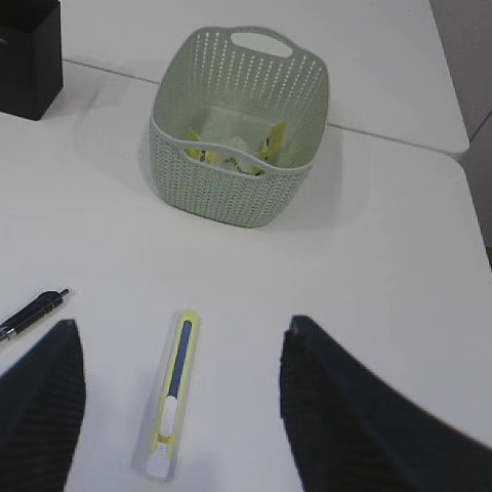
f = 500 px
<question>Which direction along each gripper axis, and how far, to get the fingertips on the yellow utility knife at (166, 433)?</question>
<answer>left by 0.3 inches, down by 7.4 inches and forward by 5.8 inches</answer>
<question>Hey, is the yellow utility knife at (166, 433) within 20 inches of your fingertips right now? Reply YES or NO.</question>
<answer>YES</answer>
